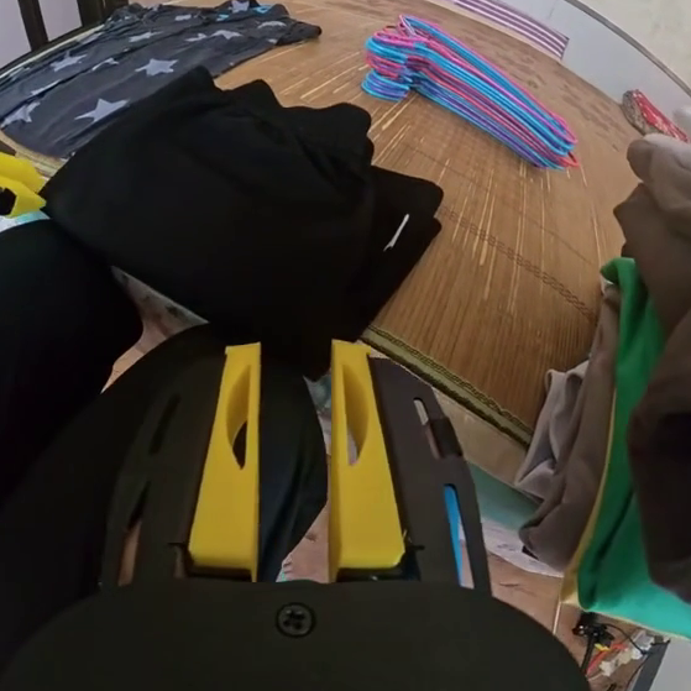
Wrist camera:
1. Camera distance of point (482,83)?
0.338 m
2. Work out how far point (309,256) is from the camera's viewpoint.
0.202 m
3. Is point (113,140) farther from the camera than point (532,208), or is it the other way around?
point (532,208)
